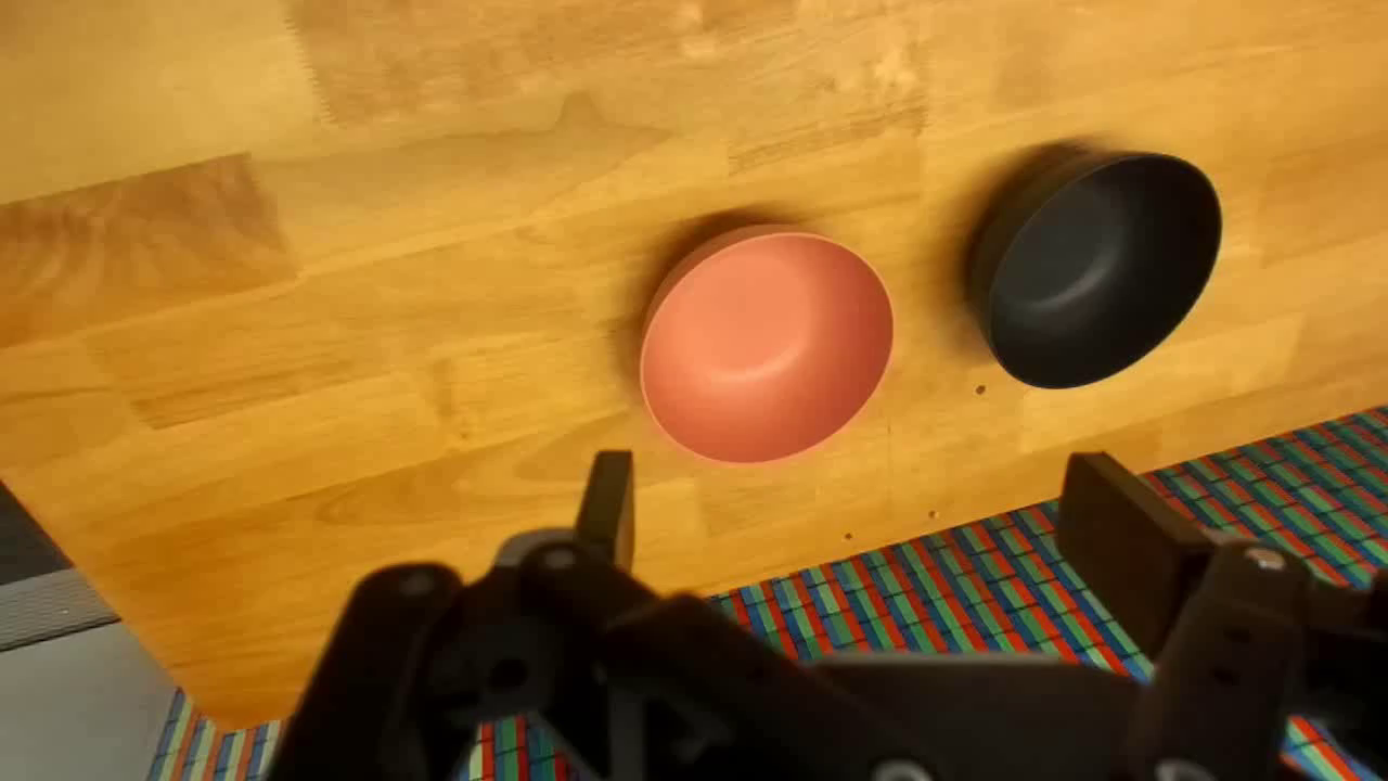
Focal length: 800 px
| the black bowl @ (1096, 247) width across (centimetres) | 17.7 |
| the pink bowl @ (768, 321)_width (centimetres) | 16.6 |
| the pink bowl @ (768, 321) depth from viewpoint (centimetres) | 57.2 |
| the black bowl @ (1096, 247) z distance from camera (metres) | 0.603 |
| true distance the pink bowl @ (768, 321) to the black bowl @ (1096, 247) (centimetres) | 26.0 |
